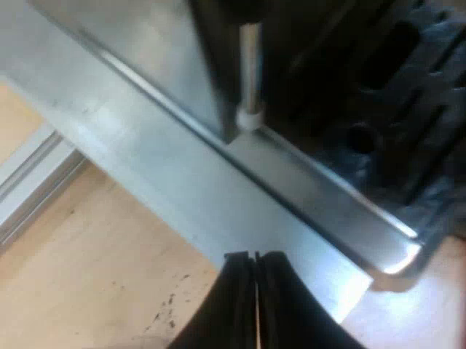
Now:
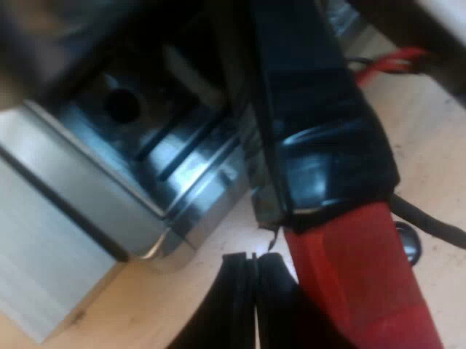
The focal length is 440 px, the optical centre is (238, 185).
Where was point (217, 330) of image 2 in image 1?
on the gripper
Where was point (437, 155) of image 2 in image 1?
out of view
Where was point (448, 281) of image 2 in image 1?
out of view
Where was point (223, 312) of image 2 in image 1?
on the gripper
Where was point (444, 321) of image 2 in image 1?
out of view
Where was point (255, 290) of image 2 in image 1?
on the gripper
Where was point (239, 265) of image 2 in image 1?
on the gripper
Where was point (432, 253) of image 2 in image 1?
out of view
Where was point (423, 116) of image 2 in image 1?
out of view
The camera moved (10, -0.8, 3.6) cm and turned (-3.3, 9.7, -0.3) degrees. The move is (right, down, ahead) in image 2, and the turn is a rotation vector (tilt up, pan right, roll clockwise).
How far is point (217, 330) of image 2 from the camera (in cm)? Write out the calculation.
In image 1: it moves with the camera, so can't triangulate
Estimated depth ≈ 8.0 cm
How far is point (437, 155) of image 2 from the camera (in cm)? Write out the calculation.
In image 1: out of view, so can't triangulate
Estimated depth ≈ 31.3 cm
